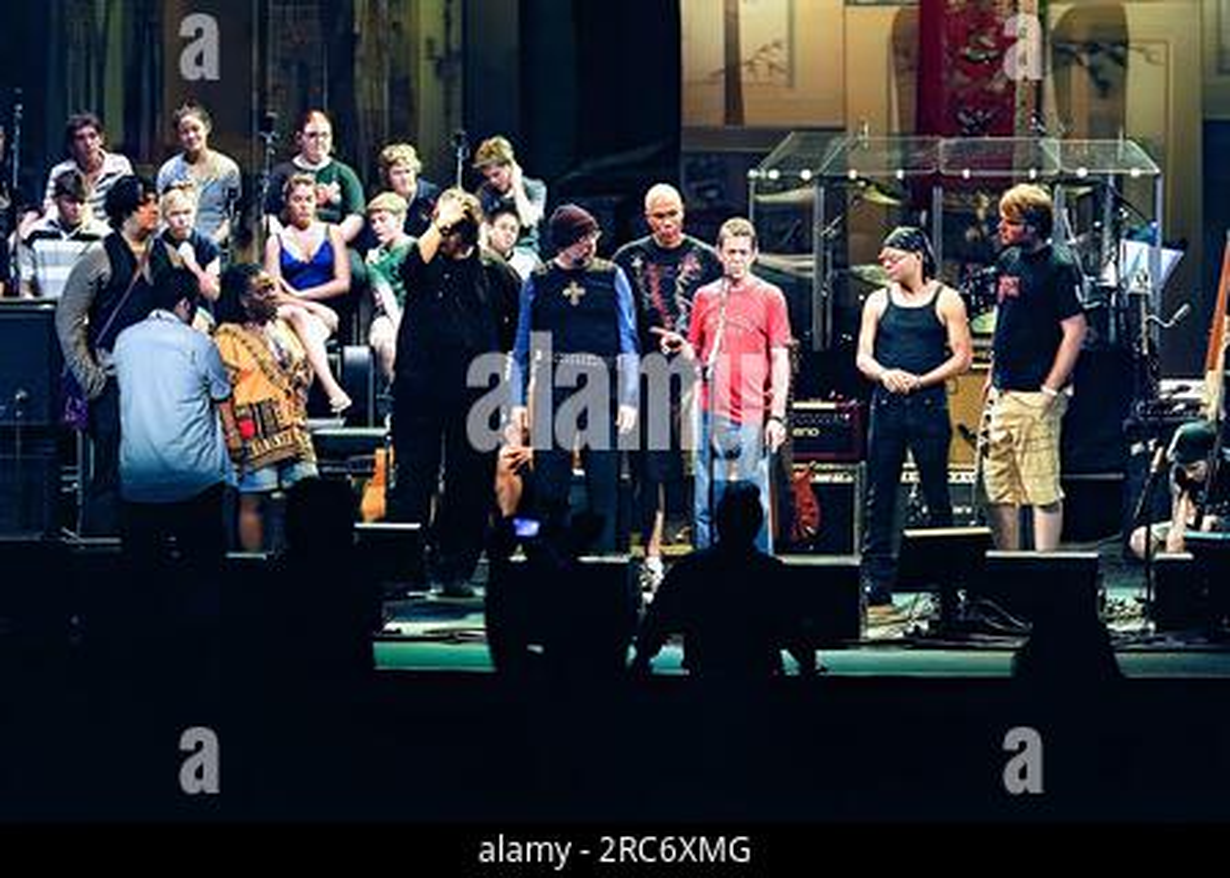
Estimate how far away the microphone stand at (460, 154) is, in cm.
2389.1
